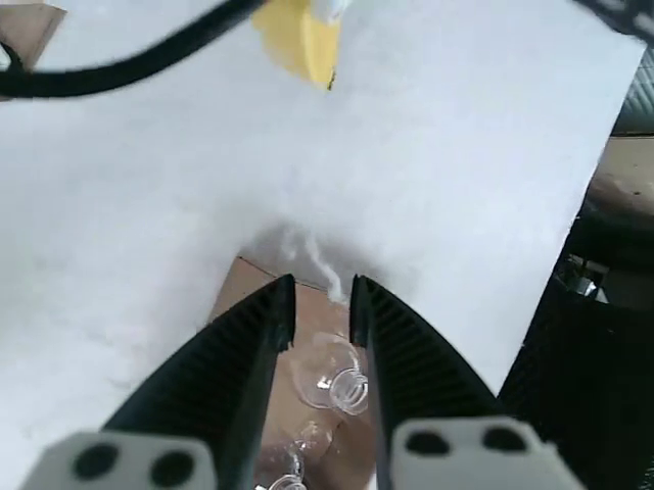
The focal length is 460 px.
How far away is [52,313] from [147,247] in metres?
0.058

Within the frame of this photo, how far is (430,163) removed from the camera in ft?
1.233

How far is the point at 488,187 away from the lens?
42.6 centimetres

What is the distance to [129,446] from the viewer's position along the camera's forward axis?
0.075 m

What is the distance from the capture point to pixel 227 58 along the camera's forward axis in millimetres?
273

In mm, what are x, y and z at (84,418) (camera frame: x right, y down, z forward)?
(-143, 98, 263)

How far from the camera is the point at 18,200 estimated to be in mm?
228

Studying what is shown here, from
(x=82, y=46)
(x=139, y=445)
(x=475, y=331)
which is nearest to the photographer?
(x=139, y=445)

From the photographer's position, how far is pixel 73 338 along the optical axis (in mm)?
253

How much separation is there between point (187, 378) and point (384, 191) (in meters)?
0.276

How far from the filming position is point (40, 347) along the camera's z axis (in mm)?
244

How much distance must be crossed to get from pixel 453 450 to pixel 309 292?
0.840ft

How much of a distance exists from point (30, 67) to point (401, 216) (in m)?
0.257

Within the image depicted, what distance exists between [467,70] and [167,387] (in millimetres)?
359

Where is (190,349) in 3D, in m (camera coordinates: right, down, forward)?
(-0.033, 0.024, 0.104)

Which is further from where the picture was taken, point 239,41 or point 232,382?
point 239,41

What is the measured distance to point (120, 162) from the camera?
25.0 centimetres

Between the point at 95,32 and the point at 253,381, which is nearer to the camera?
the point at 253,381

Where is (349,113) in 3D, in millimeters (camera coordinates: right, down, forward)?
(10, -91, 320)

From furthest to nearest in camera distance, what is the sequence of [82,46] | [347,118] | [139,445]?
1. [347,118]
2. [82,46]
3. [139,445]

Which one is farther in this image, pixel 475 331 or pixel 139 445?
pixel 475 331

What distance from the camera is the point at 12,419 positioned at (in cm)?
24.2

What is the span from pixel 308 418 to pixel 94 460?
296mm
